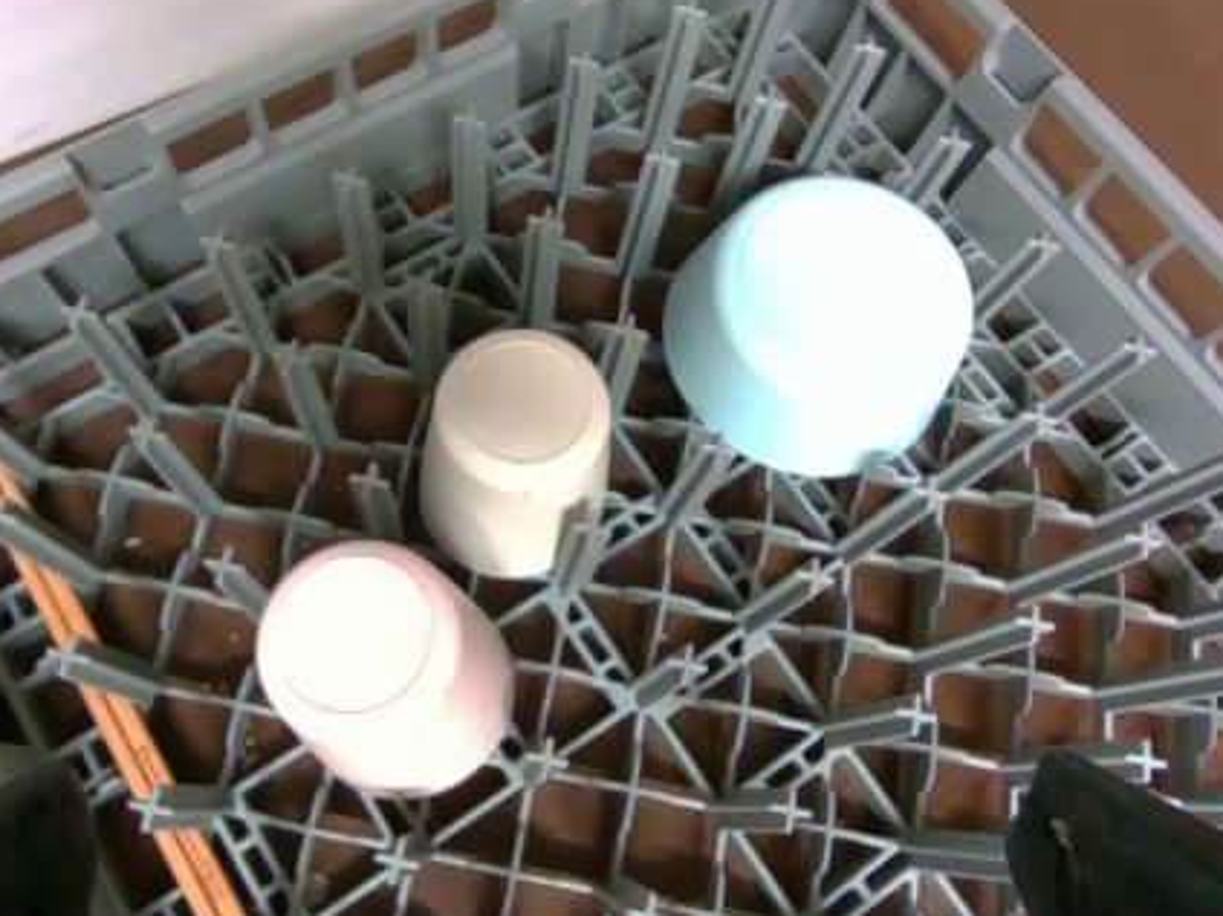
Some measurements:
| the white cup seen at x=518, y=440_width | 0.059 m |
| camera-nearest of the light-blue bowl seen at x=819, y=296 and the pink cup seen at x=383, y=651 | the pink cup |
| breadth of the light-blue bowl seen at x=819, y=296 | 0.111 m |
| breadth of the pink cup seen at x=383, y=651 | 0.058 m |
